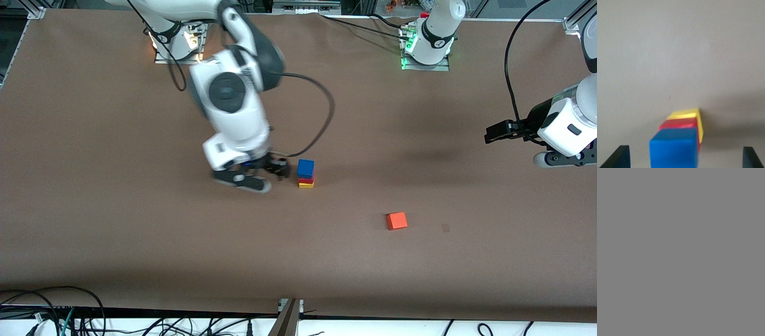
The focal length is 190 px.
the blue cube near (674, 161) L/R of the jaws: left
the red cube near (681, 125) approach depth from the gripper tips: 3.5 inches
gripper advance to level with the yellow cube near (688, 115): 5.9 inches
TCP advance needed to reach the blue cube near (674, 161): 1.5 inches
